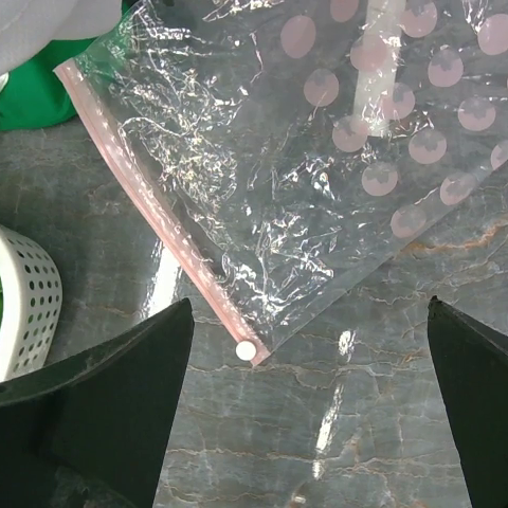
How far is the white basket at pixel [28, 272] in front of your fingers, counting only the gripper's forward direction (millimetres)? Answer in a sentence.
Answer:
The approach-axis offset between the TCP and the white basket at pixel [28, 272] is 88 millimetres.
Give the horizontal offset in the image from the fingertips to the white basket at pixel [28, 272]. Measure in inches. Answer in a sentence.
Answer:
Measured left/right from the fingertips, the white basket at pixel [28, 272] sits 7.4 inches left.
